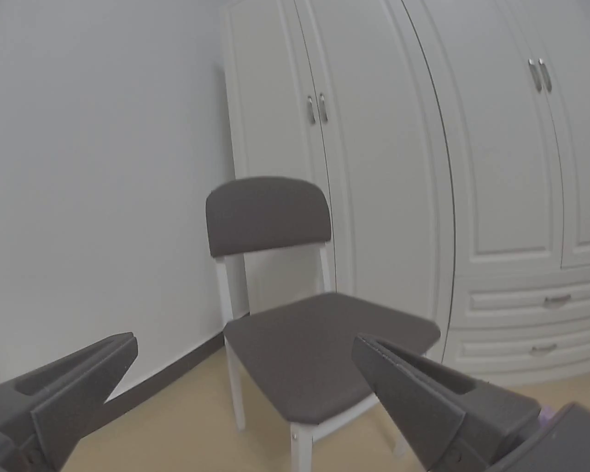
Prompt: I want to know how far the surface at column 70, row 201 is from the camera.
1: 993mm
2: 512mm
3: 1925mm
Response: 2

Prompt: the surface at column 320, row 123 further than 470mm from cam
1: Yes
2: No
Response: 1

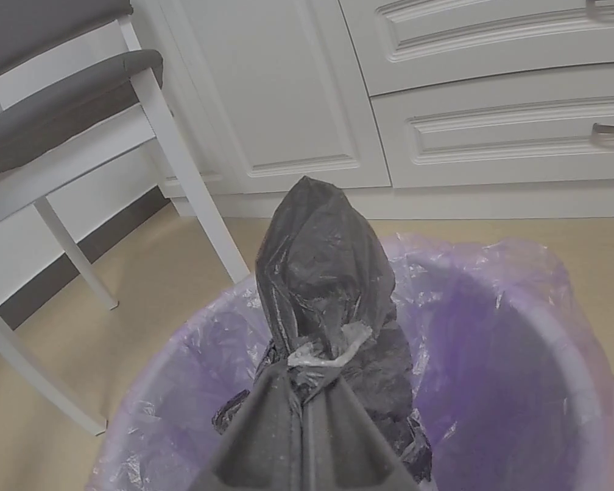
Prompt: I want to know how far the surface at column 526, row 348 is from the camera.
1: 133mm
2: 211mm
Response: 1

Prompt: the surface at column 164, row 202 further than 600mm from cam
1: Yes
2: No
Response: 1

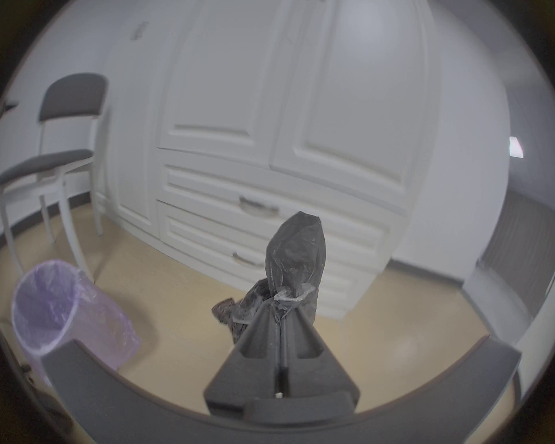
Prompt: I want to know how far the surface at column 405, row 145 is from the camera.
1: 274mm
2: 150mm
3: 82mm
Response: 1

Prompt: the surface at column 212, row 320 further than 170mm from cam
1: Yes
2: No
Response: 1

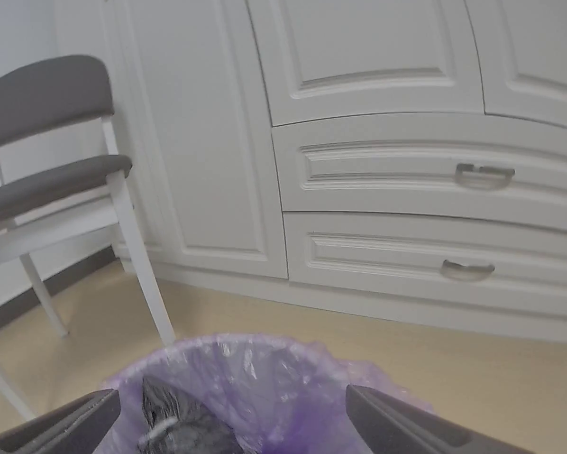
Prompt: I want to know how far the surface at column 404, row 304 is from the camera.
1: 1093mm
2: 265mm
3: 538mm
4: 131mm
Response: 3

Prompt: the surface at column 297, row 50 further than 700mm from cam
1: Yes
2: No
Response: 2

